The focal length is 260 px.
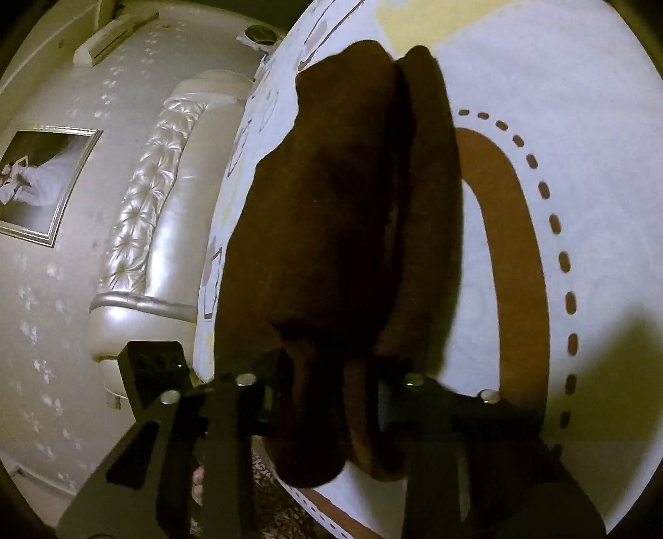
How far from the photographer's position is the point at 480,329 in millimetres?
72

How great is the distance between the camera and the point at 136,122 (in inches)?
45.62

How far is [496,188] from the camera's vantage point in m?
0.074

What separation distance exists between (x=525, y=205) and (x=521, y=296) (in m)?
0.030

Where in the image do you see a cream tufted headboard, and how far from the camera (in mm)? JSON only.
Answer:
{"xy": [165, 166], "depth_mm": 1044}

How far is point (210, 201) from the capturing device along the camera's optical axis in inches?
41.97

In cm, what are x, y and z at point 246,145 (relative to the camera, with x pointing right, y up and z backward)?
(-26.4, 38.4, -69.8)

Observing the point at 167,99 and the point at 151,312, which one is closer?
the point at 151,312

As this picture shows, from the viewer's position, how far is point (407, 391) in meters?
0.073

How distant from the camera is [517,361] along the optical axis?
5.9cm

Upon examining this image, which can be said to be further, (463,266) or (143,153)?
(143,153)

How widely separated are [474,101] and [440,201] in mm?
53

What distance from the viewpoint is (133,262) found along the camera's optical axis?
0.883 meters

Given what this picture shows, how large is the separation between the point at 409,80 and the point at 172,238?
1.142 metres

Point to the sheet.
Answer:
(559, 82)

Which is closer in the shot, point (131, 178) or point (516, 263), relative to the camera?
point (516, 263)

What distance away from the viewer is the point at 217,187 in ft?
3.581

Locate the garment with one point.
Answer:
[331,198]

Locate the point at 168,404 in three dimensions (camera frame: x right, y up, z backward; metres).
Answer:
(-0.052, -0.043, -0.060)

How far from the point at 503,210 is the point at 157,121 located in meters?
1.758
